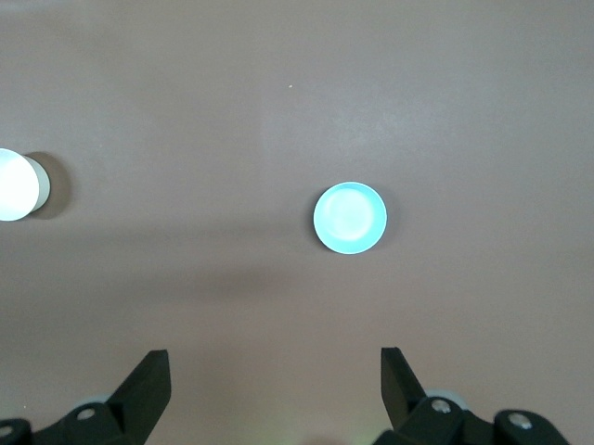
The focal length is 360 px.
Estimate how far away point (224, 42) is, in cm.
59.2
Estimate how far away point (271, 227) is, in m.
0.640
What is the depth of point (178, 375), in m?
0.688
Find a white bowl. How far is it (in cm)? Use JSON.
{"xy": [14, 185], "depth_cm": 60.6}
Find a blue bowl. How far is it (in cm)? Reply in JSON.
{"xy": [350, 218], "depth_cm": 62.7}
